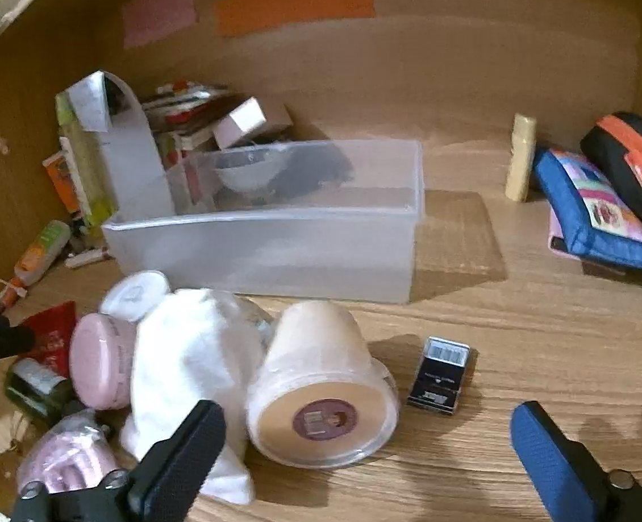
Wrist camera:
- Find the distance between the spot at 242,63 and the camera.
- 15.9 in.
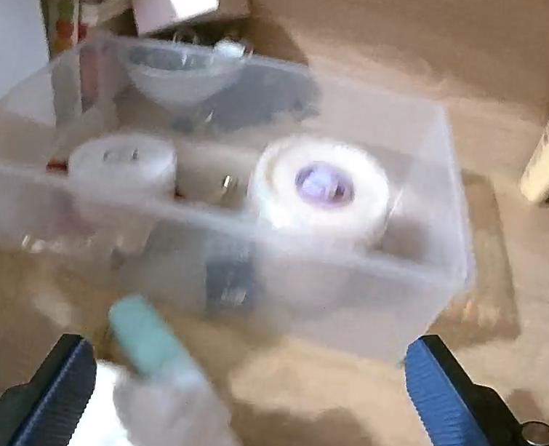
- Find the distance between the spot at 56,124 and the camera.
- 10.6 in.
